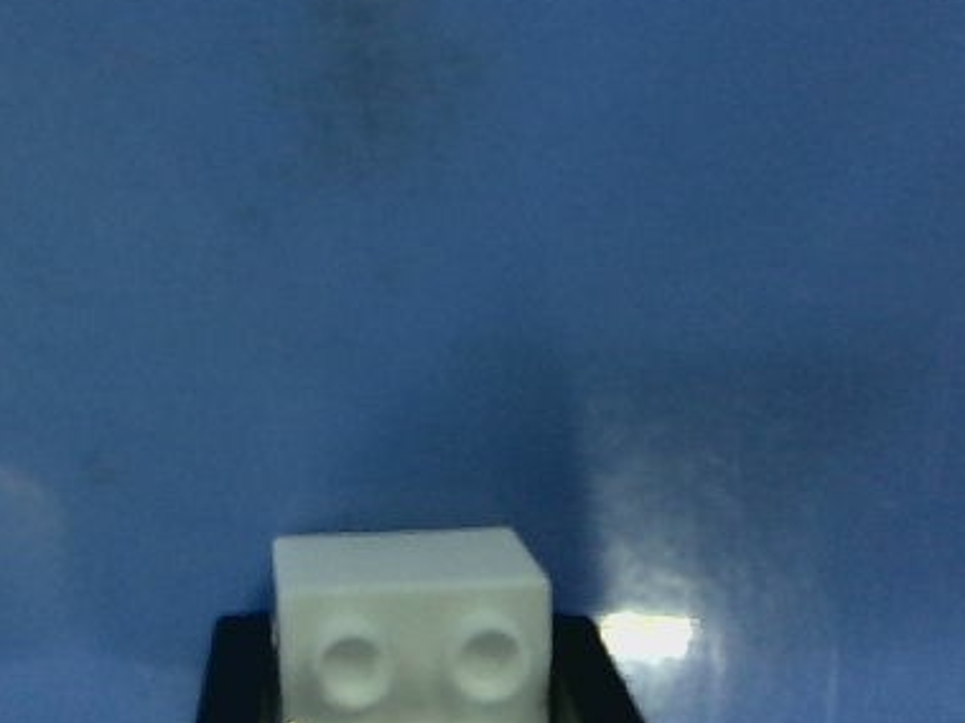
Prompt: If I want the fingers aimed exactly at the block, how do I shift them without going forward, in metres?
Response: Left 0.002 m and up 0.016 m.

